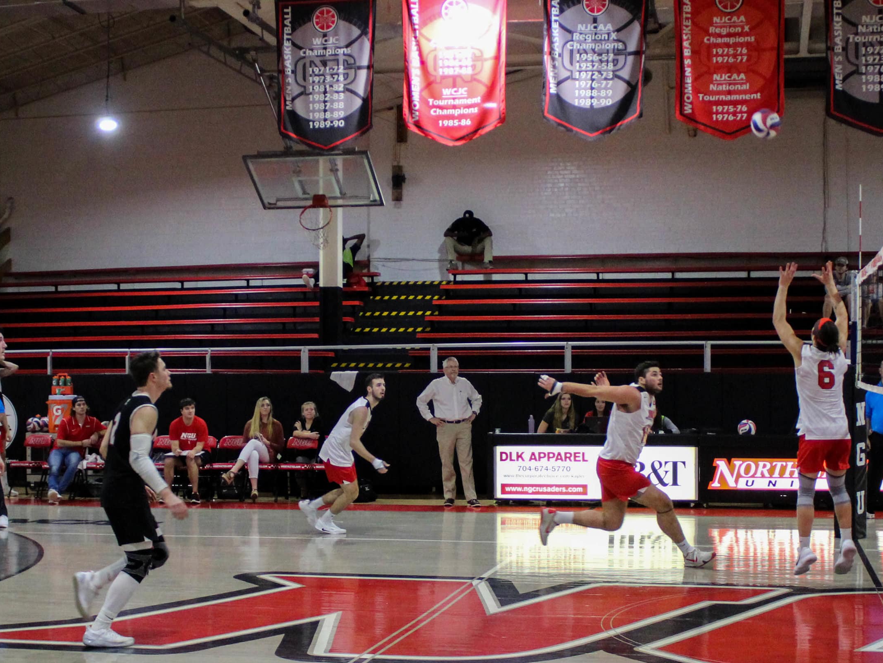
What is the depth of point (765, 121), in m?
8.891
